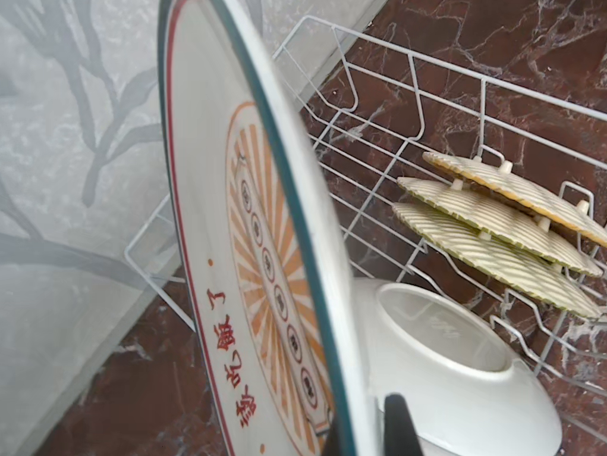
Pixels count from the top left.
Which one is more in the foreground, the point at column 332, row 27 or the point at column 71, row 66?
point at column 71, row 66
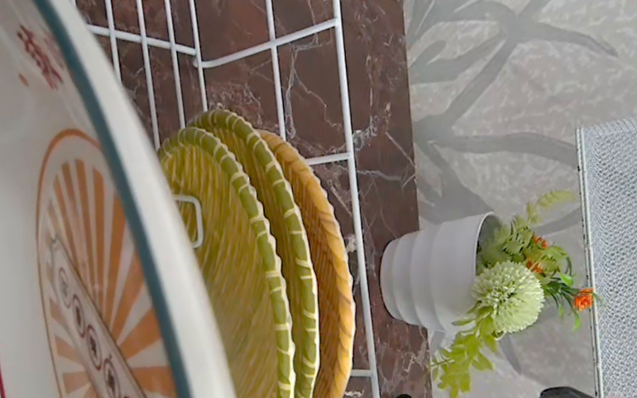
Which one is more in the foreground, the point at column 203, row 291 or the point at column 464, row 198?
point at column 203, row 291
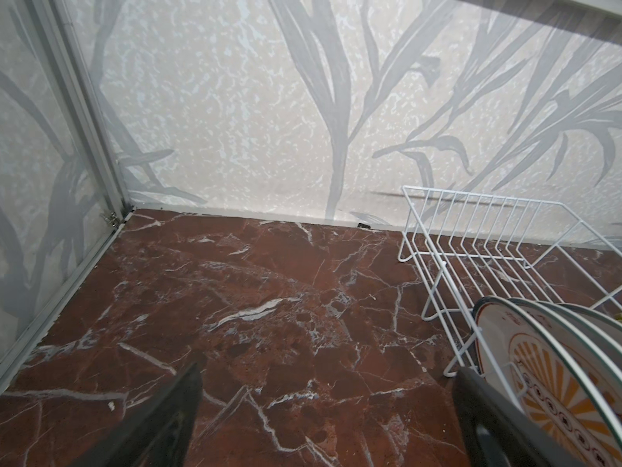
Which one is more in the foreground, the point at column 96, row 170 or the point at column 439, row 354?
point at column 439, row 354
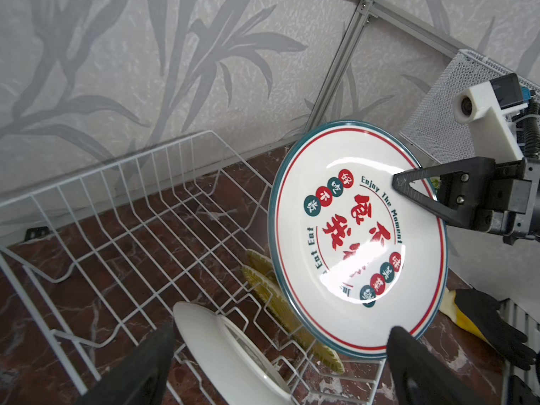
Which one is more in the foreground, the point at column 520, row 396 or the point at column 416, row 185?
point at column 416, row 185
